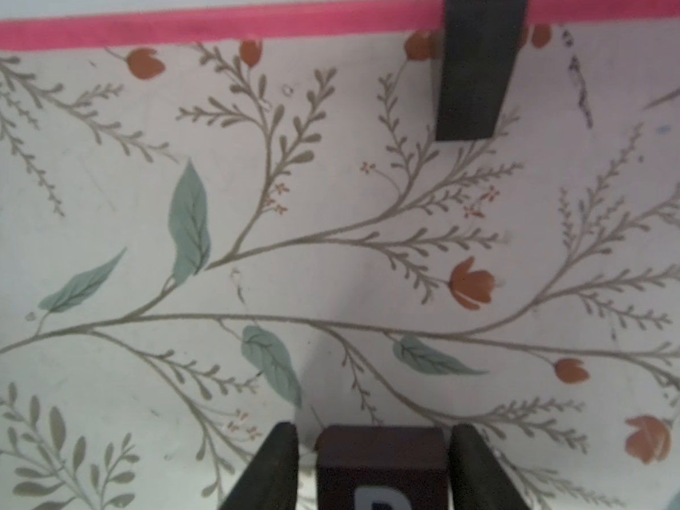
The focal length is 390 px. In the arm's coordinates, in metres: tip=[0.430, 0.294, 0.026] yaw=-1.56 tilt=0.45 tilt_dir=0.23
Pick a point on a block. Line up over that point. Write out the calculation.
Block: at (380, 466)
Where the gripper would land: (375, 451)
Error right in the image ≈ 0.002 m
Error up in the image ≈ 0.003 m
Image right, in the arm's axes = (cos(yaw), sin(yaw)) = (cos(-1.56), sin(-1.56)) = (0.011, -1.000)
Image up, in the arm's axes = (-sin(yaw), cos(yaw)) = (1.000, 0.011)
Move = error right × image right + error up × image up = 0.002 × (0.011, -1.000) + 0.003 × (1.000, 0.011) = (0.003, -0.002) m
Target = tip + move = (0.430, 0.294) + (0.003, -0.002) = (0.433, 0.292) m
Distance to move = √(0.003² + (-0.002)²) = 0.004 m
Lined up to begin with (within 0.02 m)? 0.004 < 0.02, so yes
